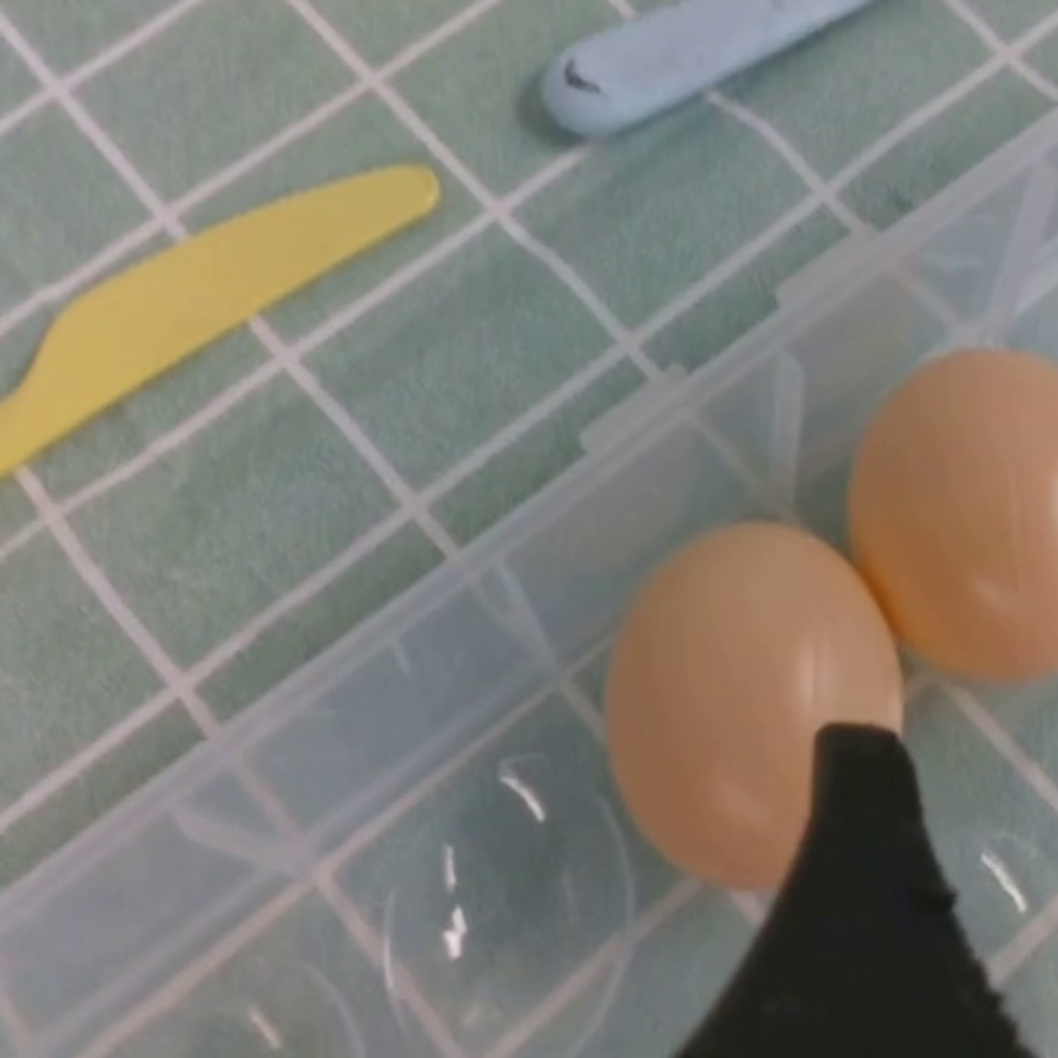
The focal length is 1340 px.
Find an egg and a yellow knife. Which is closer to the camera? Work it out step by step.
Egg: pixel (997, 519), depth: about 19.4 cm
Yellow knife: pixel (173, 303), depth: about 25.9 cm
Depths: 19.4 < 25.9
Closer: egg
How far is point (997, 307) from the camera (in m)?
0.25
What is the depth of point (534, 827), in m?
0.23
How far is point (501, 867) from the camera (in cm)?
22.3
